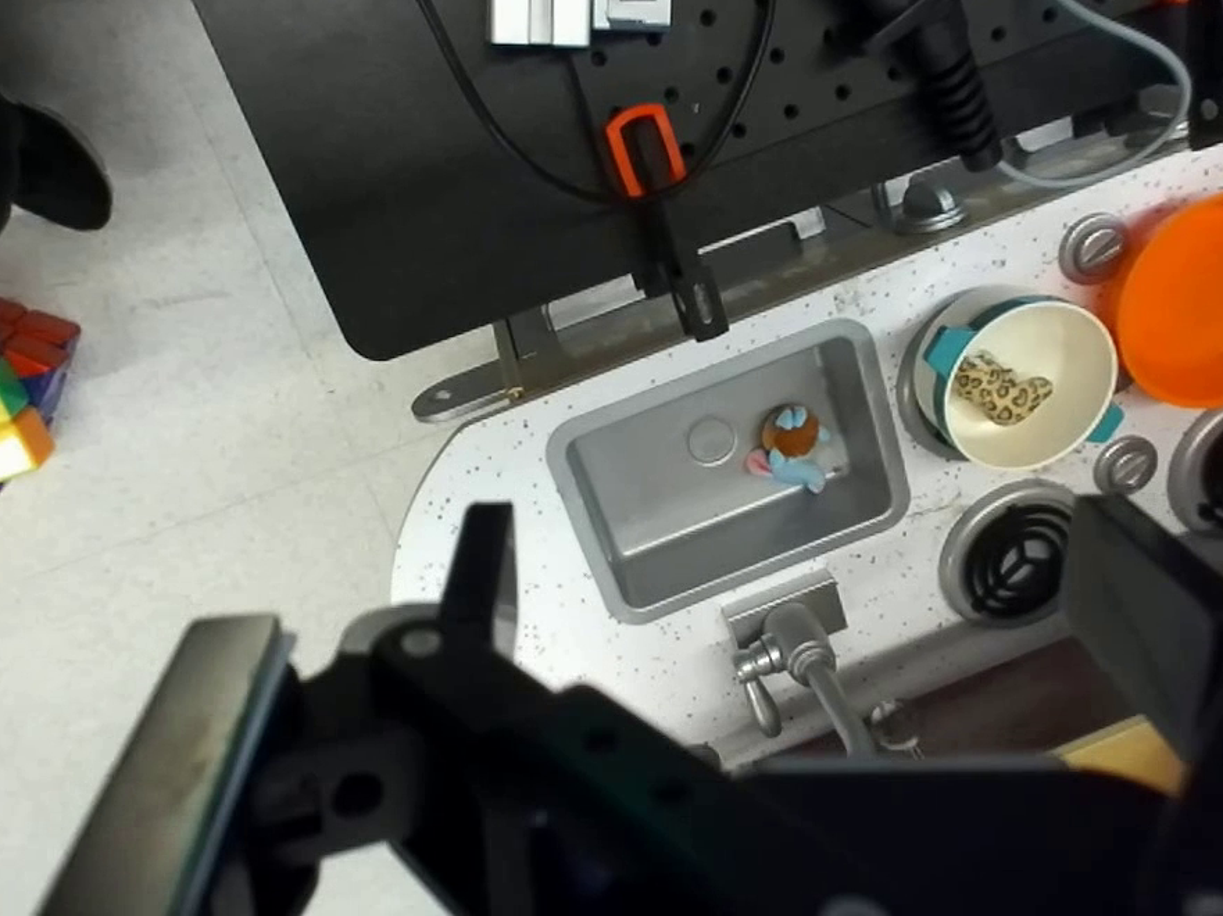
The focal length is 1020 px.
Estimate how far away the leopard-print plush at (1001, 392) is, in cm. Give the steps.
Physical span ≈ 6.5 cm
Edges: (956, 373), (1038, 408)
Span in the image = √((1038 − 956)² + (408 − 373)²) = 89 px
Distance = focal length × physical span ÷ span in the image = 1020 × 6.5 ÷ 89 = 74.5 cm
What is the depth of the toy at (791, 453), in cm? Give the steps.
Physical span ≈ 6.5 cm
Edges: (782, 482), (806, 408)
Span in the image = √((806 − 782)² + (482 − 408)²) = 78 px
Distance = focal length × physical span ÷ span in the image = 1020 × 6.5 ÷ 78 = 85.0 cm
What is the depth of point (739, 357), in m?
0.743
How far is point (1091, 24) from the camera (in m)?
0.465
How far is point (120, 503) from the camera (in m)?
1.382
